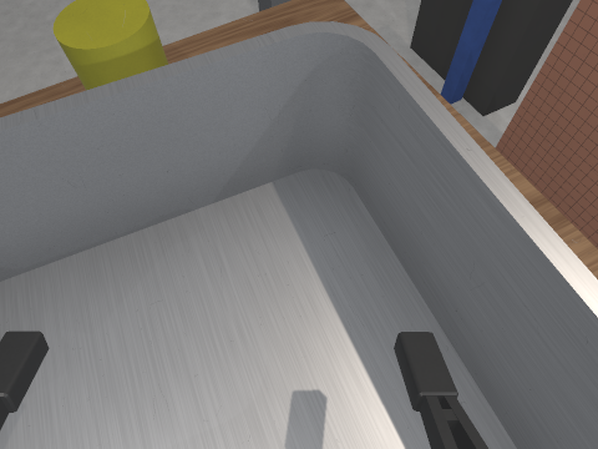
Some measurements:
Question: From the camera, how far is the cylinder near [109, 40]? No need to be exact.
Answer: 17cm

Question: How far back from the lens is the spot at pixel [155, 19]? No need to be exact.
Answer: 185cm

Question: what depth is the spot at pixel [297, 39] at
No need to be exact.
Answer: 15cm

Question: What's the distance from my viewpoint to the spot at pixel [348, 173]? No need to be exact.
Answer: 21cm

